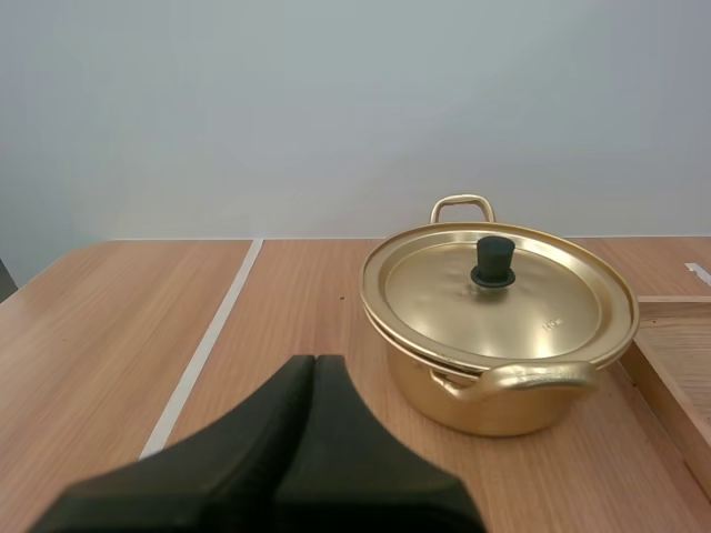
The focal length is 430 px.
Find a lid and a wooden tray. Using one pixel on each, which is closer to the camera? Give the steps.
Lid: pixel (478, 297), depth ~ 26.1 cm
Wooden tray: pixel (668, 361), depth ~ 30.1 cm
Depths: 26.1 < 30.1
Answer: lid
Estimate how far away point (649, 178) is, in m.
0.444
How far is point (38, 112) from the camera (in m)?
0.437
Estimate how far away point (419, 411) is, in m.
0.279
